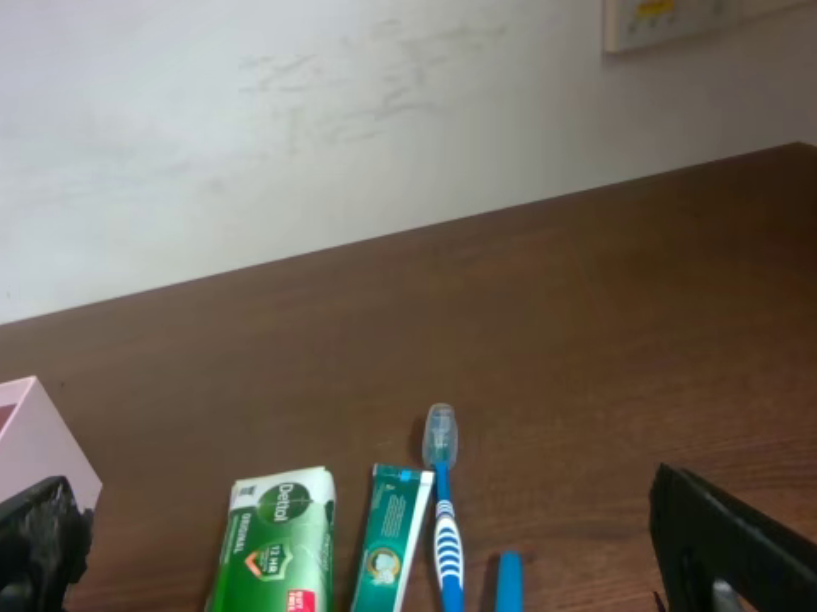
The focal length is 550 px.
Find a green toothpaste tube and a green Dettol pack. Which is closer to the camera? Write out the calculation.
Green toothpaste tube: pixel (399, 495), depth ≈ 29.1 cm
Green Dettol pack: pixel (273, 578), depth ≈ 24.2 cm
Compare the depths: 24.2 < 29.1
Closer: green Dettol pack
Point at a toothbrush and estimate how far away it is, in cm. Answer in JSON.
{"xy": [439, 434], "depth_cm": 31.1}
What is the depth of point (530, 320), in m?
0.427
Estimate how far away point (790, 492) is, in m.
0.259
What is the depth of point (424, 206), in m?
0.617
